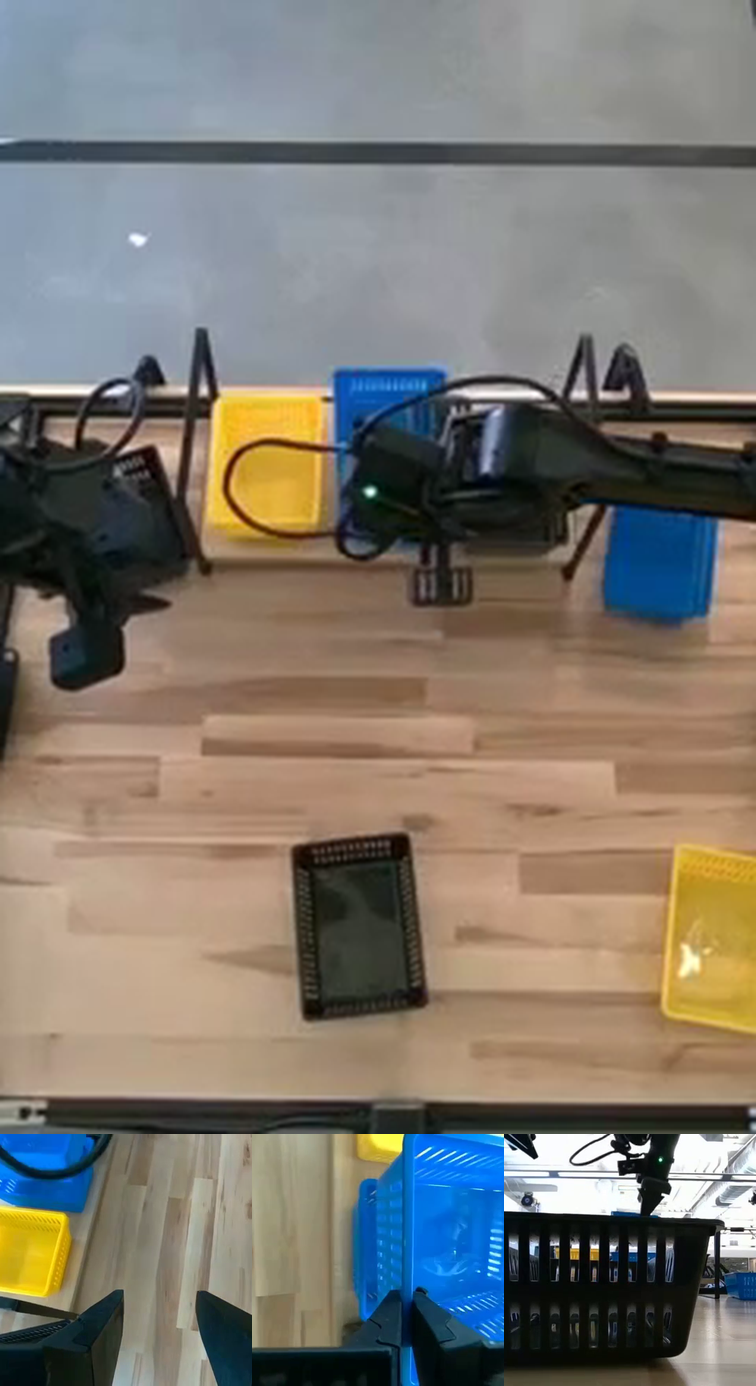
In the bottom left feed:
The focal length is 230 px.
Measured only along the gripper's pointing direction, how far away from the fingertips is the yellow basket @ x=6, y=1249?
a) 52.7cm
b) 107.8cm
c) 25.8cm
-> c
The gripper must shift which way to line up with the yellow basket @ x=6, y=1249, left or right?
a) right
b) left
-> b
